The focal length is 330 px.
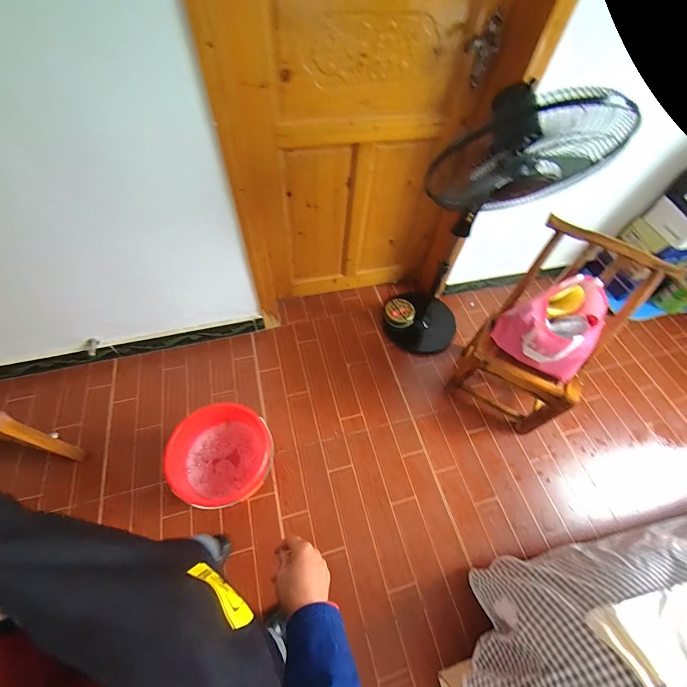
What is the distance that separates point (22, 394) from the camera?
1356mm

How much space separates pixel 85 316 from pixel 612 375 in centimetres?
233.3

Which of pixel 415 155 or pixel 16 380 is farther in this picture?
pixel 16 380

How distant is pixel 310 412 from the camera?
4.545 ft

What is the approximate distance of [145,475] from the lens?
1226mm

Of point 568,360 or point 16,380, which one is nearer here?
point 568,360

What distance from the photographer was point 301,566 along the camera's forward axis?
426mm

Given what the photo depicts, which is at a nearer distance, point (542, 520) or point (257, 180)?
point (257, 180)

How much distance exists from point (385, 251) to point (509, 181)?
86.3cm

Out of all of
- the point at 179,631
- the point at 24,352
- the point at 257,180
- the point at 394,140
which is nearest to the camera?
the point at 179,631

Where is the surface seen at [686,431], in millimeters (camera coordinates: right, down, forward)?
(1514, 389, 1439)

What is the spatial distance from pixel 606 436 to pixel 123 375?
2105mm

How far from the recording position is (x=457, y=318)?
1.663 metres

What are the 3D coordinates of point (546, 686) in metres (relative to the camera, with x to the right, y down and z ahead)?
(0.404, 0.682, 0.649)

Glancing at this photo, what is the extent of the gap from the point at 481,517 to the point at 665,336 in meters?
1.422

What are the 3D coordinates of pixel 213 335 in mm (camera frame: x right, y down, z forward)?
(-615, -39, 1541)

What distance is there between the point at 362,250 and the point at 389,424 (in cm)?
81.2

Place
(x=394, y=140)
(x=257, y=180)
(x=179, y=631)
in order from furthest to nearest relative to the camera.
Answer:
(x=394, y=140), (x=257, y=180), (x=179, y=631)

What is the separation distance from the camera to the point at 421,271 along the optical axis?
1.655 meters

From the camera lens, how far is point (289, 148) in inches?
41.30

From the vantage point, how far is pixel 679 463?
139.6cm

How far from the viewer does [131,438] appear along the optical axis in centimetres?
131.6

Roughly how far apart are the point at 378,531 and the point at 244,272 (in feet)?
3.566
